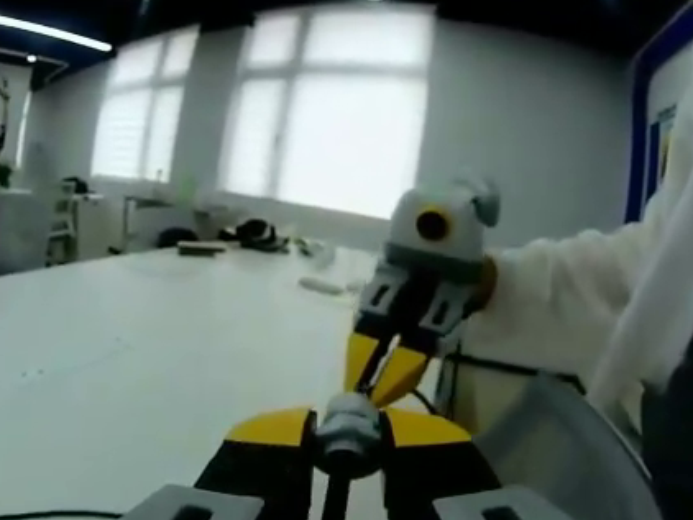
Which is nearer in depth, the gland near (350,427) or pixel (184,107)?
gland near (350,427)
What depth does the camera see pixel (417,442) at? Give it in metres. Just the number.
0.08
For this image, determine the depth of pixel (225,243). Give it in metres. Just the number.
1.66
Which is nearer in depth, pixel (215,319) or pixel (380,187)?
pixel (215,319)
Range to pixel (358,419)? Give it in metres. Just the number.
0.10
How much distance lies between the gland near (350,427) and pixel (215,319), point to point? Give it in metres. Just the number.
0.79
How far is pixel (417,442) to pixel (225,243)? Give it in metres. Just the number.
1.69
